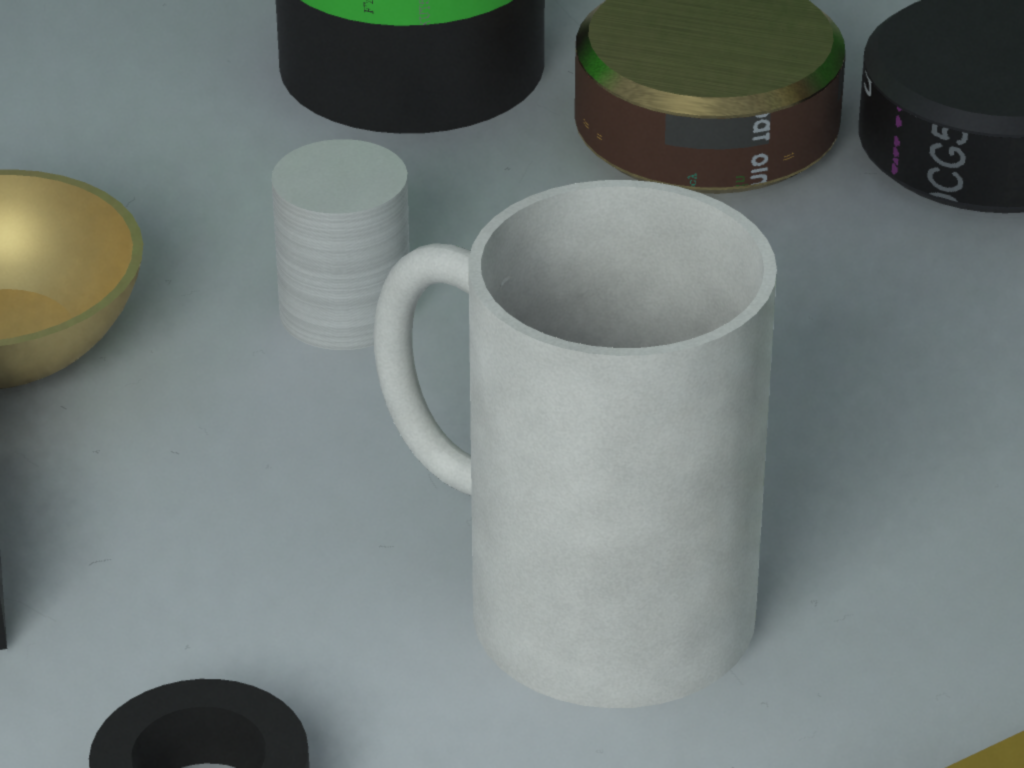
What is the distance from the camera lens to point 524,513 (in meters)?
0.742

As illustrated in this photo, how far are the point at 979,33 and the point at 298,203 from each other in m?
0.237

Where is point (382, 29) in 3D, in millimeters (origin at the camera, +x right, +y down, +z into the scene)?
(-41, -111, 961)

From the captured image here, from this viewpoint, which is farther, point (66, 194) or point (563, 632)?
point (66, 194)

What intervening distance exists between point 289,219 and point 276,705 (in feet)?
0.584

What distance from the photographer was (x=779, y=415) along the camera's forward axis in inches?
34.05

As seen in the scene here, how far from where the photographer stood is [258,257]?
928mm

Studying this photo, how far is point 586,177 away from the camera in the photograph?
3.158ft

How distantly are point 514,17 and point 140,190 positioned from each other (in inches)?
5.15

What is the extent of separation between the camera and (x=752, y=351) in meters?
0.722

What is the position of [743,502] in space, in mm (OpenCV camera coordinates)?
(56, 29, 749)

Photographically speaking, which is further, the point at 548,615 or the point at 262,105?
the point at 262,105

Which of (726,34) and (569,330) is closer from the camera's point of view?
(569,330)

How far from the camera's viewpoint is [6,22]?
1.040 m

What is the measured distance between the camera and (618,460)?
72.1cm

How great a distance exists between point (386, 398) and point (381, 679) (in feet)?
0.243

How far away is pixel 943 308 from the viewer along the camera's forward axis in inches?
35.67

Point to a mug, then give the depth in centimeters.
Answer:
(603,435), 71.7 centimeters
